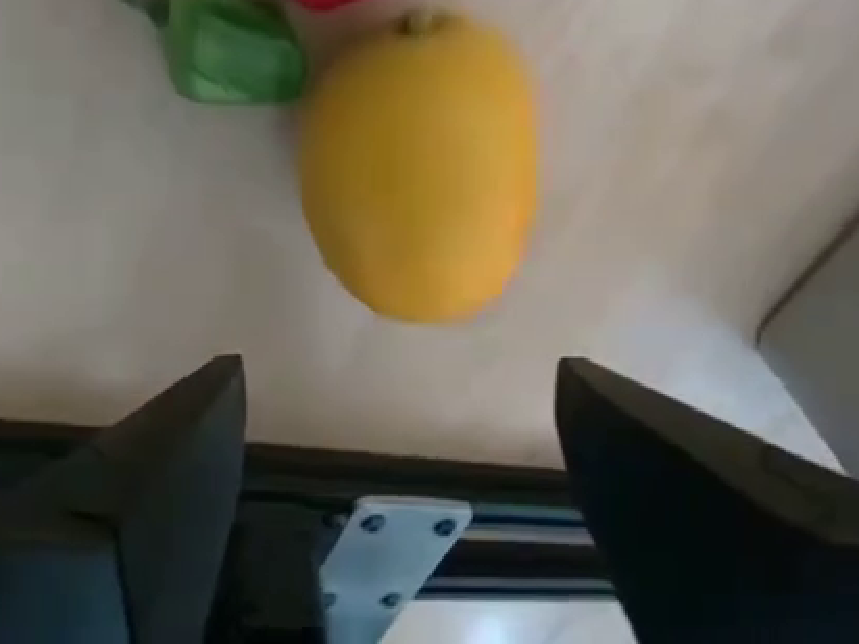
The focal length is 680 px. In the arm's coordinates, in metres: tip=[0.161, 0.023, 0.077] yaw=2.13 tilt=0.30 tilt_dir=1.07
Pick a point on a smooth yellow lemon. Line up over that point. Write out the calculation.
Smooth yellow lemon: at (415, 157)
Going straight down, the gripper lands at: (355, 236)
Gap right in the image ≈ 0.012 m
Gap up in the image ≈ 0.019 m
Image right, in the arm's axes = (cos(yaw), sin(yaw)) = (cos(2.13), sin(2.13)) = (-0.531, 0.848)
Image up, in the arm's axes = (-sin(yaw), cos(yaw)) = (-0.848, -0.531)
Move = gap right × image right + gap up × image up = 0.012 × (-0.531, 0.848) + 0.019 × (-0.848, -0.531) = (-0.022, 0.000) m
New position = tip + move = (0.161, 0.023) + (-0.022, 0.000) = (0.139, 0.023) m
Length of the move = √((-0.022)² + 0.000²) = 0.022 m
Lined up before moving (within 0.02 m)? 0.022 ≥ 0.02, so no
